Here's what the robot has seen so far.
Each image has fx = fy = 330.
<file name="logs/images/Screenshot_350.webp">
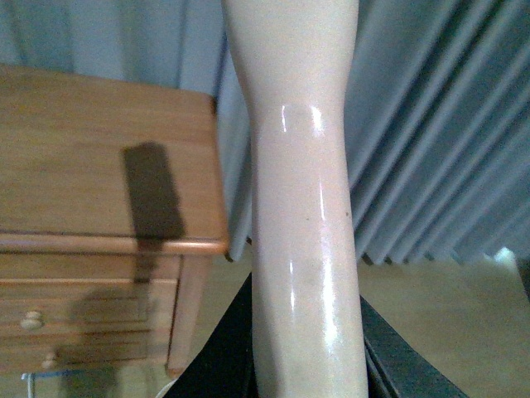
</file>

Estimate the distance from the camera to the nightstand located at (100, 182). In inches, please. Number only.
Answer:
16.6
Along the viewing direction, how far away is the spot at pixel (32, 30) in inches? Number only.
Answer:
22.2
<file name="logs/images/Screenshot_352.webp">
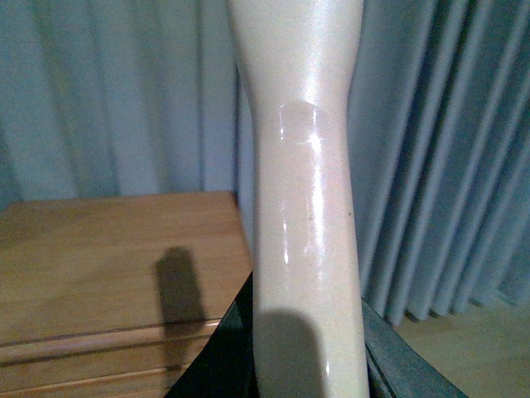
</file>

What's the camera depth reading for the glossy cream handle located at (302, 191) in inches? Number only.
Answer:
2.8
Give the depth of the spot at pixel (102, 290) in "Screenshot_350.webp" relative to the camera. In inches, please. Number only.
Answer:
16.6
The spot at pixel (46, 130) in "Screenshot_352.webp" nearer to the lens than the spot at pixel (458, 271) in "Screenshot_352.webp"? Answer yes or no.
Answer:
Yes.
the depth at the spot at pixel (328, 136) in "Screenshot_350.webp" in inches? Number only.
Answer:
3.0
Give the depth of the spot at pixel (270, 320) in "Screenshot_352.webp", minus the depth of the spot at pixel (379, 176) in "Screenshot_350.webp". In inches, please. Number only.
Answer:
-31.3
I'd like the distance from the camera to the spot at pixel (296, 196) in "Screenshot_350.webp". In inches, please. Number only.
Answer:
2.8
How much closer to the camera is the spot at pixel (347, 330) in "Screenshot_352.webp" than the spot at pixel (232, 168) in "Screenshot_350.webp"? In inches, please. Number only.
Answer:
28.0
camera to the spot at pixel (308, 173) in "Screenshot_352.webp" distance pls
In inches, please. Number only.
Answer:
2.8
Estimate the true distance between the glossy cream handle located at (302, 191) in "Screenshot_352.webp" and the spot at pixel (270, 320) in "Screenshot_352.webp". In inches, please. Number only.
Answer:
1.1
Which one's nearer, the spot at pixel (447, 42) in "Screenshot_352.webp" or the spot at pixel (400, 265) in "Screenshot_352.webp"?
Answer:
spot at pixel (447, 42) in "Screenshot_352.webp"
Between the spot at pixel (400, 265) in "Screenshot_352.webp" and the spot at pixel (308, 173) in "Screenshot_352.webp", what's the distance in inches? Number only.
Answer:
40.7
